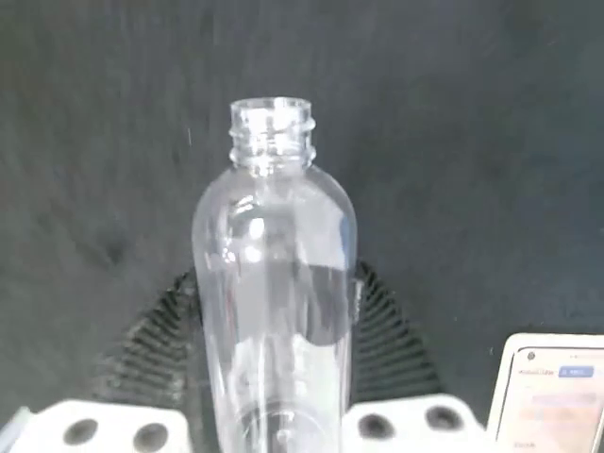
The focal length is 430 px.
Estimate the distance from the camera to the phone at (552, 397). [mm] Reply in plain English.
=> It's 247 millimetres away.
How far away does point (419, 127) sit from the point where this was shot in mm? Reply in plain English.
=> Roughly 208 millimetres from the viewpoint.
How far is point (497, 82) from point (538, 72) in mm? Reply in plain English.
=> Around 22 millimetres, point to point.
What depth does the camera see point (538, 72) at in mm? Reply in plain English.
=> About 212 millimetres from the camera.
